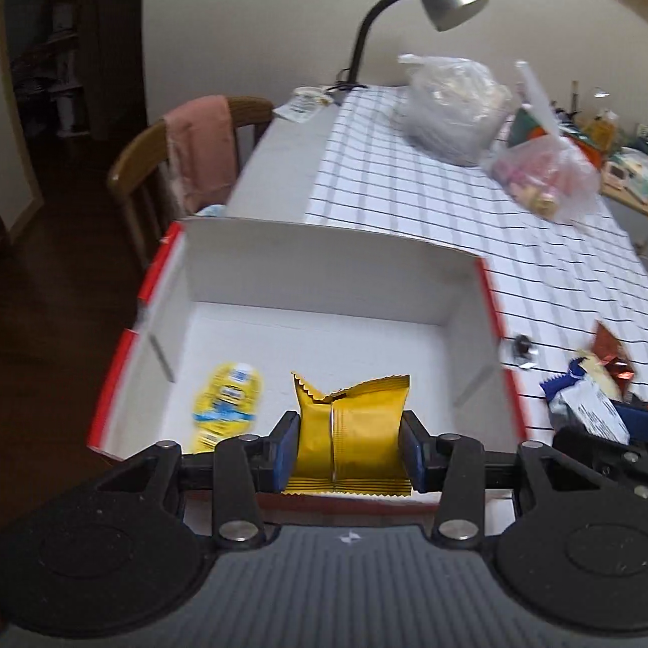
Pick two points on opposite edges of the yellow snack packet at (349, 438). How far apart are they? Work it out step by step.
Actual size: about 4.2 cm
Edges: (348, 492), (351, 387)
Size in pixels = sqrt((351 - 348)^2 + (492 - 387)^2) = 105 px
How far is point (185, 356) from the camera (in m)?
0.332
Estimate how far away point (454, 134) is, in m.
0.619
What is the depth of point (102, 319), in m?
1.147
